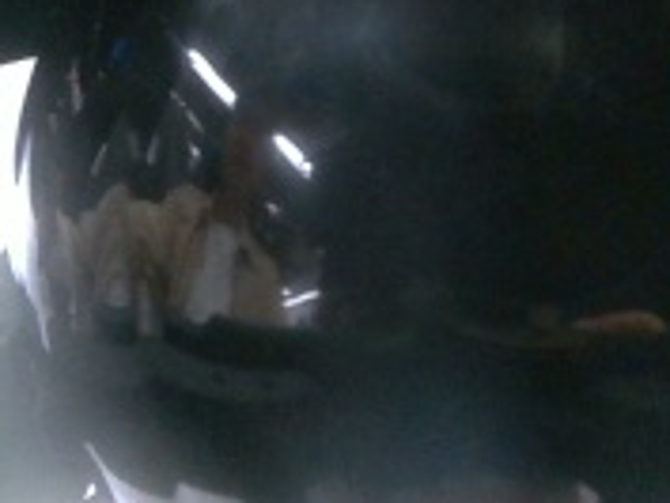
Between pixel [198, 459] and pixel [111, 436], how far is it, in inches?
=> About 0.3 in.
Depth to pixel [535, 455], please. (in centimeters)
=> About 5.9 cm from the camera.
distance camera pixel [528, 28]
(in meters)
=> Roughly 0.051 m.
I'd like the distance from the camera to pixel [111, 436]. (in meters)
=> 0.067 m.
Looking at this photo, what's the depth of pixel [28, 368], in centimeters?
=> Its depth is about 7.7 cm.
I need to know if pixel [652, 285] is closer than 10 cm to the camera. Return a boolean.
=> True
